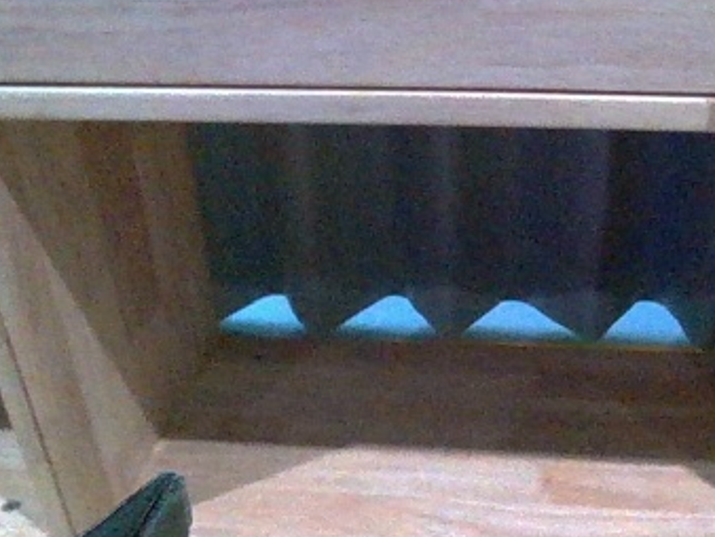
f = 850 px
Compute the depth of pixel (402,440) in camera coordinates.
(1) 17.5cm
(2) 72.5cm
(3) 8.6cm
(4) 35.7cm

(2)

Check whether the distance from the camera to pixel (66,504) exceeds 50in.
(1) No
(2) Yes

(1)

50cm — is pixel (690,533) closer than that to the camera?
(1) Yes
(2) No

(2)

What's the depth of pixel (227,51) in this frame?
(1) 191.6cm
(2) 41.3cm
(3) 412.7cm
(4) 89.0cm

(2)

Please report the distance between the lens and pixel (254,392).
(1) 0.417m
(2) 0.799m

(2)

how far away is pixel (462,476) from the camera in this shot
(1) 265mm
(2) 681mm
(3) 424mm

(2)

